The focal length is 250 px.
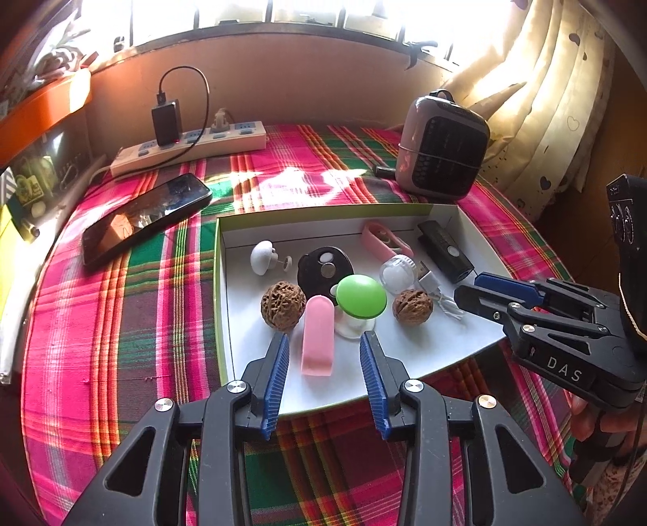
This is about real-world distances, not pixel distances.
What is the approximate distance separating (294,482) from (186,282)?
0.538ft

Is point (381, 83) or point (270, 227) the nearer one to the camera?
point (270, 227)

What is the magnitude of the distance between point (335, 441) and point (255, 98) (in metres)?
0.534

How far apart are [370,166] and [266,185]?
164 millimetres

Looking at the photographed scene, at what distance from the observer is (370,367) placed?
0.095 metres

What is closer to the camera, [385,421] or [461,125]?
[385,421]

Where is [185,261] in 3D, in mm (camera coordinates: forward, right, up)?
(190, -119, 12)

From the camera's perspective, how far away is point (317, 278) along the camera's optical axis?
17.5 cm

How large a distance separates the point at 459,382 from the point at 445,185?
0.782 feet

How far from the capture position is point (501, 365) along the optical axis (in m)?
0.166

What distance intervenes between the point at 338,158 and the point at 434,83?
36.6 centimetres

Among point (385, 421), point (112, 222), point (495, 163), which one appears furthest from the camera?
point (495, 163)

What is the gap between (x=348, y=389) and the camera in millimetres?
145

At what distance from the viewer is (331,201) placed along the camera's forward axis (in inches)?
10.46

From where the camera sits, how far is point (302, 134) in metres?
0.392

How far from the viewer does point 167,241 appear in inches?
7.91

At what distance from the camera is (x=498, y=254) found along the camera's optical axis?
258mm

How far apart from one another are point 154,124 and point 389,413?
41.5cm

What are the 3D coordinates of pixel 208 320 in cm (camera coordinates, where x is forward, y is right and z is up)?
(16.3, -8.2, -3.3)

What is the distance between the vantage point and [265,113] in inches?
16.39

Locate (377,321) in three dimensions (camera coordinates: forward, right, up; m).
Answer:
(0.179, 0.040, -0.034)

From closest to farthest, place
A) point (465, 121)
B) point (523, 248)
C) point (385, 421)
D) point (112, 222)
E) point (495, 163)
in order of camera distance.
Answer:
point (385, 421) → point (112, 222) → point (465, 121) → point (523, 248) → point (495, 163)

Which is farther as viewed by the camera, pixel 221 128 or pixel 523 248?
pixel 221 128
